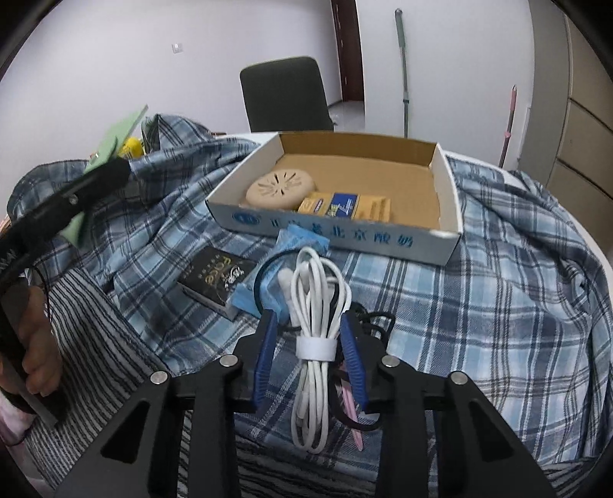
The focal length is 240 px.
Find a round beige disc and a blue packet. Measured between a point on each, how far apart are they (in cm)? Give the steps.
Round beige disc: at (282, 185), depth ~ 26.5 cm
Blue packet: at (303, 237), depth ~ 18.4 cm
Difference in the image plane ~ 7.2 cm
Depth difference = 26.5 - 18.4 = 8.1 cm
Total distance = sqrt(difference in the image plane**2 + depth difference**2) = sqrt(7.2**2 + 8.1**2) = 10.8 cm
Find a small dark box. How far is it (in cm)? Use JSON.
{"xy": [215, 274], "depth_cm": 18.1}
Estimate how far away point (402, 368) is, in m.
0.069
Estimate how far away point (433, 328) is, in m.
0.150
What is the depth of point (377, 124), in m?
1.190
